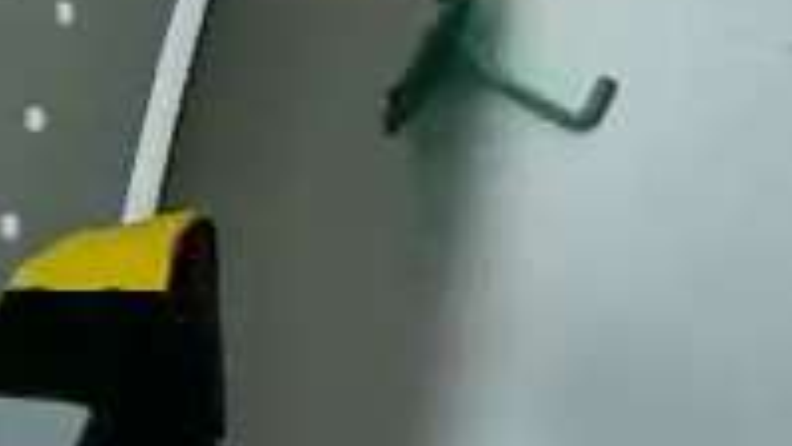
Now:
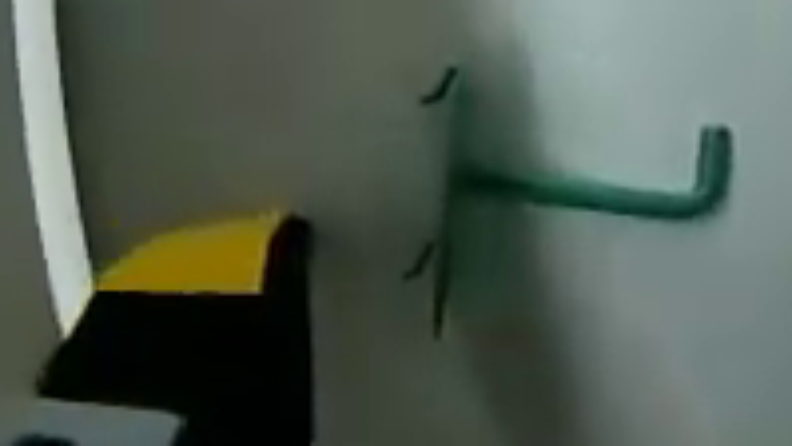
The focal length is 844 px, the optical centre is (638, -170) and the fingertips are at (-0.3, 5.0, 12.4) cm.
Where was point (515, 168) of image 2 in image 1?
[479, 55]
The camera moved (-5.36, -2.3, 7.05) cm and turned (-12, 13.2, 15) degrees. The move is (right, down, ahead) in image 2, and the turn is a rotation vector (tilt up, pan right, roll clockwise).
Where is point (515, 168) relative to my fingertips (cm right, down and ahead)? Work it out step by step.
Same point in image 1: (479, 55)
Lens distortion: significant, but it mostly cancels in the depth
With the camera's turn undone = (479, 55) rotated by (12, -13.2, -15) degrees = (321, -57)
Parallax in y = -57 - 168 = -225 px
Pixels from centre = -57 - (-170) = 113 px
Depth = (focal length * move down - pixels from centre * move ahead) / parallax = (844 * (-2.3) - 113 * 7.05) / (-225) = (-1941.2 - 796.65) / (-225) = -2737.85 / (-225) = 12.2 cm
Right of the camera: about -1.9 cm
Down from the camera: about 5.2 cm
Offset = (right, down, depth) - fingertips = (-1.9, 5.2, 12.2) - (-0.3, 5.0, 12.4) = (-1.6, 0.2, -0.2) cm
If I closed now, would that point be between the fingertips? yes
